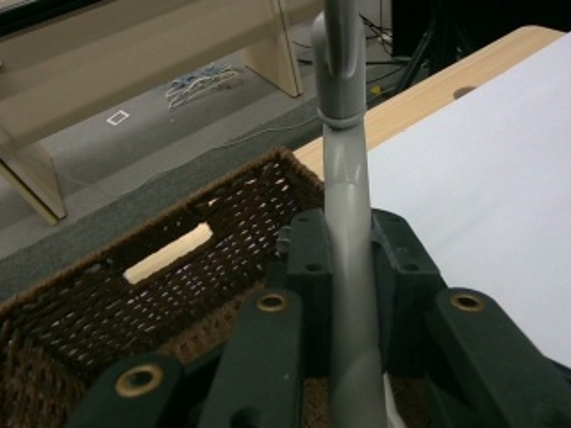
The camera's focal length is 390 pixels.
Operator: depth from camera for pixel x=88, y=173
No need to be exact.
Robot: 1.83 m
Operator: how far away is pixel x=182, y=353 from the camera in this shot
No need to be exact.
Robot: 0.36 m
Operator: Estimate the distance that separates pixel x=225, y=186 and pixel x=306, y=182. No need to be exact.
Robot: 0.07 m
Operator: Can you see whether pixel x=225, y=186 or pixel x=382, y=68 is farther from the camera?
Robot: Pixel x=382, y=68
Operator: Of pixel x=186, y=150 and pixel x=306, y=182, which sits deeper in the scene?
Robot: Pixel x=186, y=150
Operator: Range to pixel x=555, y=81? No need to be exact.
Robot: 0.51 m
